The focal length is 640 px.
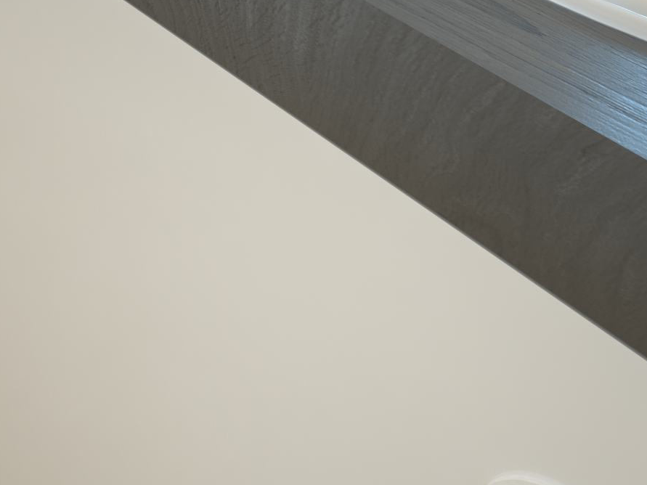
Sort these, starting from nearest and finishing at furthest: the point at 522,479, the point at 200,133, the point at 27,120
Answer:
the point at 522,479 < the point at 200,133 < the point at 27,120

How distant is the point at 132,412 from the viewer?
1.10 ft

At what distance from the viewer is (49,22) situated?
242 millimetres

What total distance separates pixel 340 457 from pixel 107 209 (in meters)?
0.14

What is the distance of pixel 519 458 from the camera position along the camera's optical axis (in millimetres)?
184

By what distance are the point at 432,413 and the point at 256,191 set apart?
0.29ft

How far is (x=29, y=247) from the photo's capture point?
34 centimetres

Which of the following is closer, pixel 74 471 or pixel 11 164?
pixel 11 164

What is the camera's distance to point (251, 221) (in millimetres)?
215

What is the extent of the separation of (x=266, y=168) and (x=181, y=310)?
3.7 inches

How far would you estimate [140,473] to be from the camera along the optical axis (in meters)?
0.36

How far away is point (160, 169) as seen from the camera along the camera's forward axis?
0.77 ft

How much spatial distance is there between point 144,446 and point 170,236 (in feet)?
0.48

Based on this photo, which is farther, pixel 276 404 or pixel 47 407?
pixel 47 407

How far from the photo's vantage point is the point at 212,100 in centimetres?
20

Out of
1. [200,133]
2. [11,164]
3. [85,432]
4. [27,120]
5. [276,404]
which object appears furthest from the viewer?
[85,432]

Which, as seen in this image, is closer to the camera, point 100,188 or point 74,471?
point 100,188

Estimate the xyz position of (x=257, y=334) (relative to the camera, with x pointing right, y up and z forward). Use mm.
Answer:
(-24, -33, 238)

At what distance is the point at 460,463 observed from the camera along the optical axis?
0.20 meters

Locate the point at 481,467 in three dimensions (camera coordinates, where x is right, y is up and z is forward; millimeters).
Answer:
(46, -66, 194)

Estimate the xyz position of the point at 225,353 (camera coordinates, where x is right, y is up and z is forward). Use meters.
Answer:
(-0.04, -0.04, 0.26)

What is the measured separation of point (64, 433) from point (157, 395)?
14 centimetres

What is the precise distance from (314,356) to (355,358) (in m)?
0.02
